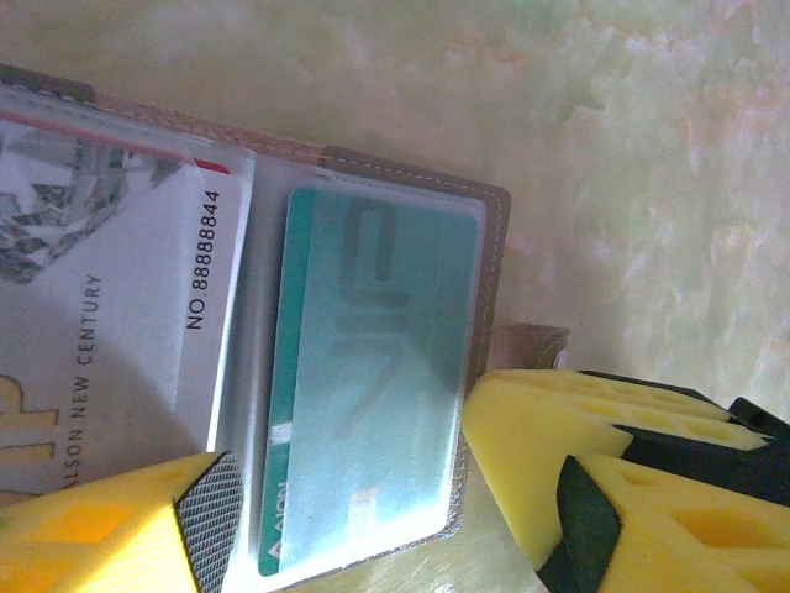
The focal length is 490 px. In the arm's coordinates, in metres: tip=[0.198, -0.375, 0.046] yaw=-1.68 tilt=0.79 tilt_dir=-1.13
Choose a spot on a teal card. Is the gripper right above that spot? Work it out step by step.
Teal card: at (372, 372)
Where the gripper would land: (338, 415)
Error right in the image ≈ 0.010 m
Error up in the image ≈ 0.009 m
Image right, in the arm's axes = (cos(yaw), sin(yaw)) = (cos(-1.68), sin(-1.68)) = (-0.109, -0.994)
Image up, in the arm's axes = (-sin(yaw), cos(yaw)) = (0.994, -0.109)
Move = error right × image right + error up × image up = 0.010 × (-0.109, -0.994) + 0.009 × (0.994, -0.109) = (0.008, -0.011) m
Target = tip + move = (0.198, -0.375) + (0.008, -0.011) = (0.206, -0.386) m
Length of the move = √(0.008² + (-0.011)²) = 0.014 m
Lined up (within 0.02 m)? 0.014 < 0.02, so yes
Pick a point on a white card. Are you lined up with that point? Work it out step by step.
White card: at (111, 309)
Where the gripper would land: (338, 415)
Error right in the image ≈ -0.045 m
Error up in the image ≈ 0.030 m
Image right, in the arm's axes = (cos(yaw), sin(yaw)) = (cos(-1.68), sin(-1.68)) = (-0.109, -0.994)
Image up, in the arm's axes = (-sin(yaw), cos(yaw)) = (0.994, -0.109)
Move = error right × image right + error up × image up = -0.045 × (-0.109, -0.994) + 0.030 × (0.994, -0.109) = (0.035, 0.041) m
Target = tip + move = (0.198, -0.375) + (0.035, 0.041) = (0.233, -0.334) m
Length of the move = √(0.035² + 0.041²) = 0.054 m
Lined up (within 0.02 m)? 0.054 ≥ 0.02, so no
